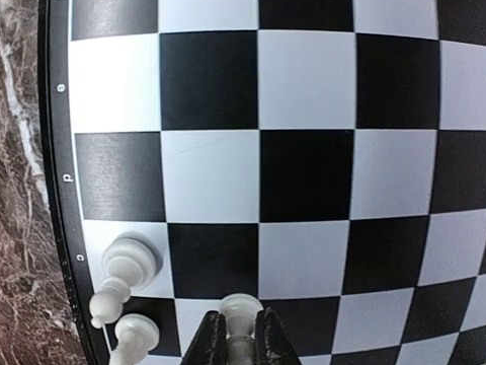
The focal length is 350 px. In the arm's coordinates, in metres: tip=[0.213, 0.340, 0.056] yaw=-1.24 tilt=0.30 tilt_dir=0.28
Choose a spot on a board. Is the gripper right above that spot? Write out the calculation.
Board: pixel (309, 180)
Going straight down, the gripper lands at: (239, 282)
Gap right in the picture ≈ 0.022 m
Gap up in the picture ≈ 0.038 m
Picture right, in the arm's axes = (cos(yaw), sin(yaw)) = (cos(-1.24), sin(-1.24)) = (0.325, -0.946)
Picture up, in the arm's axes = (-sin(yaw), cos(yaw)) = (0.946, 0.325)
Move = gap right × picture right + gap up × picture up = 0.022 × (0.325, -0.946) + 0.038 × (0.946, 0.325) = (0.043, -0.008) m
New position = tip + move = (0.213, 0.340) + (0.043, -0.008) = (0.256, 0.332) m
Distance to move = √(0.043² + (-0.008)²) = 0.044 m
Lined up (within 0.02 m)? 0.044 ≥ 0.02, so no
